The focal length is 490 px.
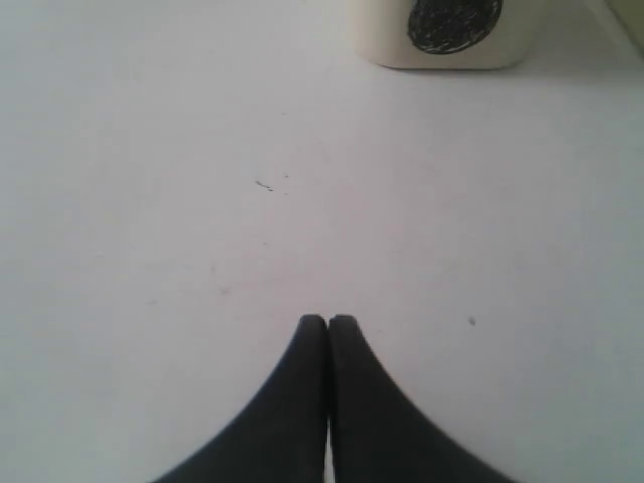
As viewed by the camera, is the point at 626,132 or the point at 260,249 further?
the point at 626,132

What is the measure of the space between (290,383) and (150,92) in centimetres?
34.9

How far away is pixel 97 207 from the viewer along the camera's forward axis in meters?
0.30

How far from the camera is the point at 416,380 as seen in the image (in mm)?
230

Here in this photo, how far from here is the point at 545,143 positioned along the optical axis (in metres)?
0.36

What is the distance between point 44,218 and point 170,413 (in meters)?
0.15

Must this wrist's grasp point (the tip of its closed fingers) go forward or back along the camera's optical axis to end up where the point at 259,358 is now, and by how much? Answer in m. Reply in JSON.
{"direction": "forward", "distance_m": 0.115}

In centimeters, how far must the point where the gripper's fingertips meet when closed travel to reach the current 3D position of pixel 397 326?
13.7

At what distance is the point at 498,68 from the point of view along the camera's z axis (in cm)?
42.1

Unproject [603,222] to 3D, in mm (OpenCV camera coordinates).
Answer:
(173, 2, 306)

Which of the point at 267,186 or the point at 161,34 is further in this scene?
the point at 161,34

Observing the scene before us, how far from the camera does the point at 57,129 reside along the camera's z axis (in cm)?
34.9

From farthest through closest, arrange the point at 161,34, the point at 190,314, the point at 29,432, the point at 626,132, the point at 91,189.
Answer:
the point at 161,34, the point at 626,132, the point at 91,189, the point at 190,314, the point at 29,432

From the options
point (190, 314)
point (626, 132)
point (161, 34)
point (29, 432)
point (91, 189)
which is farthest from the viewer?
point (161, 34)

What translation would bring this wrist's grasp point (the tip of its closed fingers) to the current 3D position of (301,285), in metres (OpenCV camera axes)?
(-0.012, 0.003, 0.145)

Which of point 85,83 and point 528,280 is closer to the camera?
point 528,280

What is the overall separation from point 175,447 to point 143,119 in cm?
23.9

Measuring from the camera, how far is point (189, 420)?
213 millimetres

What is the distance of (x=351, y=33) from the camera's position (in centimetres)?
41.9

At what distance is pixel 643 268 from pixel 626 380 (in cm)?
7.8

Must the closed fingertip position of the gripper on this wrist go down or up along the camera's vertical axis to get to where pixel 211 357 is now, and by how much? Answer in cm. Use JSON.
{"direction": "down", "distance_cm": 3.3}

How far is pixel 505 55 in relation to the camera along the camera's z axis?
1.316 feet

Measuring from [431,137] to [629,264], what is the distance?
147 mm

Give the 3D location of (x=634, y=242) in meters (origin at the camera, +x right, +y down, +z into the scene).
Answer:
(0.186, 0.013, 0.296)

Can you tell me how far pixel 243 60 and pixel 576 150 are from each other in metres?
0.27

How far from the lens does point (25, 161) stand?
12.80 inches

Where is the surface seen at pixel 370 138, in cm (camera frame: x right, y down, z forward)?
(3.6, -5.8, 35.4)
